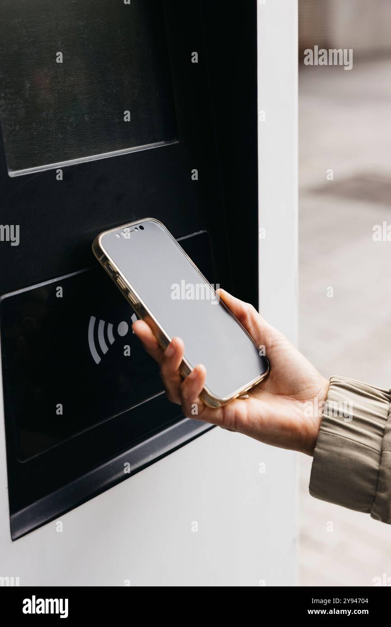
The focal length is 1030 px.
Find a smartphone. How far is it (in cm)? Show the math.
Position in the image: (180, 308)
Edges: (114, 229), (248, 389)
Span in the image = √((248 − 114)² + (389 − 229)²) = 209 px
Real span ≈ 14.0 cm
Depth = focal length × real span ÷ span in the image = 1030 × 14.0 ÷ 209 = 69.0 cm
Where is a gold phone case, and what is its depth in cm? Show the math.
Position in the image: (152, 319)
Edges: (101, 232), (235, 396)
Span in the image = √((235 − 101)² + (396 − 232)²) = 212 px
Real span ≈ 13.7 cm
Depth = focal length × real span ÷ span in the image = 1030 × 13.7 ÷ 212 = 66.6 cm
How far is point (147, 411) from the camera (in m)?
0.748
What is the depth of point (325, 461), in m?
0.721
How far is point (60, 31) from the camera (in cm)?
65.0
